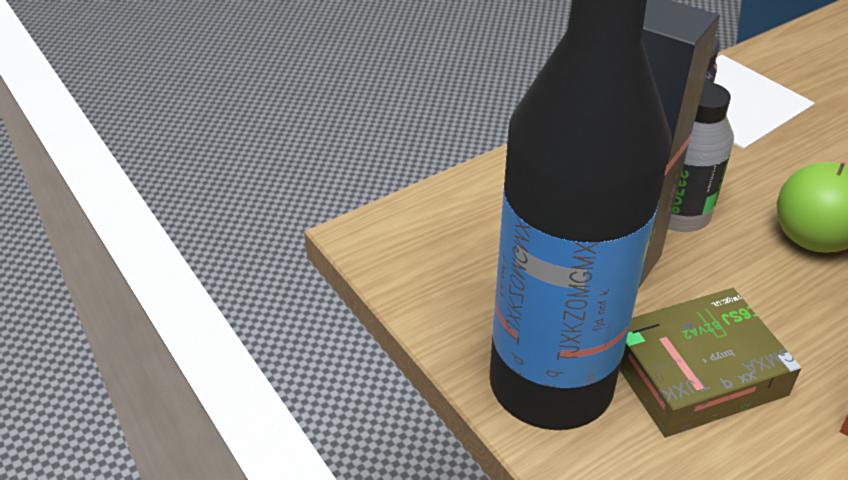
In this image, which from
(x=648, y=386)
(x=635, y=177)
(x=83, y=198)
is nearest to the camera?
(x=83, y=198)

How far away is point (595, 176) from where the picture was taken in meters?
0.406

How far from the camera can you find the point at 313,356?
5.838ft

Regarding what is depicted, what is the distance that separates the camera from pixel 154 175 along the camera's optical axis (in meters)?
2.175

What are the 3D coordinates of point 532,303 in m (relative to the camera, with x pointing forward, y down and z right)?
(0.471, 0.032, 0.055)

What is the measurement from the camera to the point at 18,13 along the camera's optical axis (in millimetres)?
2716

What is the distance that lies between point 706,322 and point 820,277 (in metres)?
0.120

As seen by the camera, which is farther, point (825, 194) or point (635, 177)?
point (825, 194)

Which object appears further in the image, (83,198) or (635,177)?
(635,177)

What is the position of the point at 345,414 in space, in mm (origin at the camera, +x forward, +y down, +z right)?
(1681, 317, -143)

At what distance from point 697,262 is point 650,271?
36 mm

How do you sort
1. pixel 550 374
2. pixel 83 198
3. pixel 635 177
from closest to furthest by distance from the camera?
pixel 83 198
pixel 635 177
pixel 550 374

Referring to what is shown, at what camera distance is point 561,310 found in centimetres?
46.5

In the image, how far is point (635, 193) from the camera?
41.7 cm

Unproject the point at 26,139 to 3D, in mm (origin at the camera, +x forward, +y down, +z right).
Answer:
(422, -46, -181)

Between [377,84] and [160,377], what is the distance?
2157mm

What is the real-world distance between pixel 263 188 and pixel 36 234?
0.502 m

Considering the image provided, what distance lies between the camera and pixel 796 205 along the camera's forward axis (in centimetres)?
61.6

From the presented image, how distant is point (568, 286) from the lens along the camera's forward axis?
0.453m

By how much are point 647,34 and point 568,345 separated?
173 millimetres

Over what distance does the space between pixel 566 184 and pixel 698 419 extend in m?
0.198

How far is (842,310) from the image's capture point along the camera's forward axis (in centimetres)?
60.3
